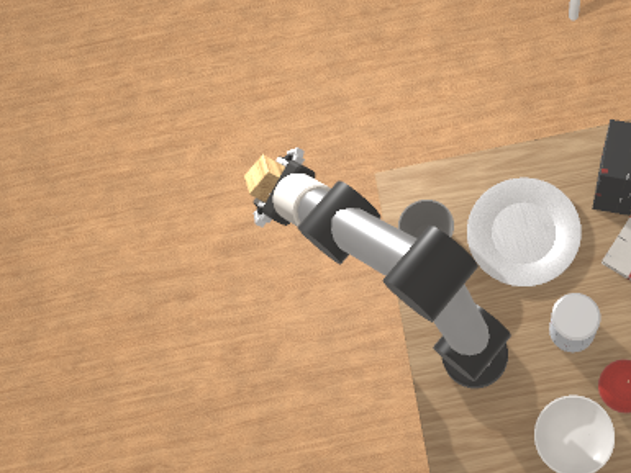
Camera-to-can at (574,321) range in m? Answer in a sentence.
The range from the camera to the can at (574,321) is 1.41 m.
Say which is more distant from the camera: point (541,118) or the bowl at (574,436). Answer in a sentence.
As for point (541,118) and the bowl at (574,436), the farther away is point (541,118).
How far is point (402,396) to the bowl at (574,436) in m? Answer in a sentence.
The straight-line distance between point (402,396) and the bowl at (574,436) is 0.94 m.
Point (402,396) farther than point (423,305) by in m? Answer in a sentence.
The distance from the camera to point (402,396) exceeds that to point (423,305) by 1.26 m.
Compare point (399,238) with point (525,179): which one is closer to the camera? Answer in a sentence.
Of point (399,238) and point (525,179), the one in front from the camera's view is point (399,238).
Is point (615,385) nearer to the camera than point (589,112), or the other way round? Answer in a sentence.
Of point (589,112) and point (615,385), nearest the camera position is point (615,385).
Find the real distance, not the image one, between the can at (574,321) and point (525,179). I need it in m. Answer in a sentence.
Point (525,179) lies at a distance from the can at (574,321) of about 0.29 m.
